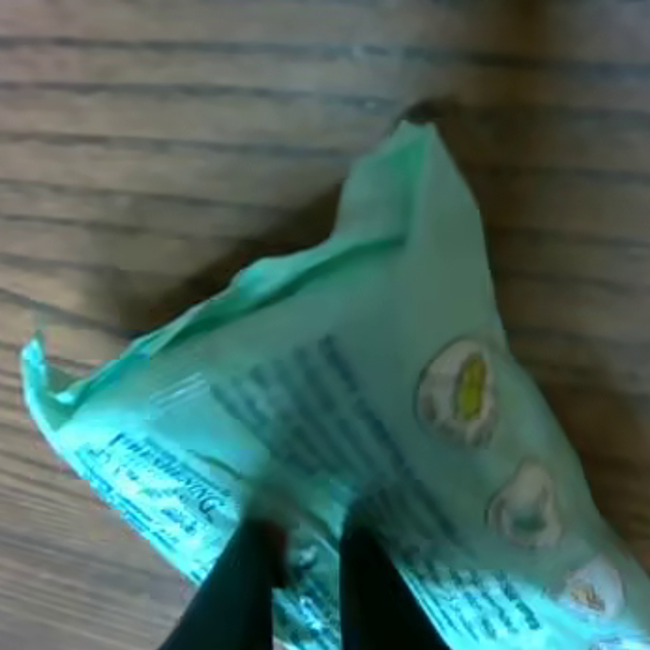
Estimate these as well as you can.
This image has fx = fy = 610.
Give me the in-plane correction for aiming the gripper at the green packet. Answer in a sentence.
The end effector points straight at the green packet after shifting 0.1 cm to the right and 3.0 cm up.
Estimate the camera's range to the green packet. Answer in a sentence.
The depth of the green packet is 8.1 cm.
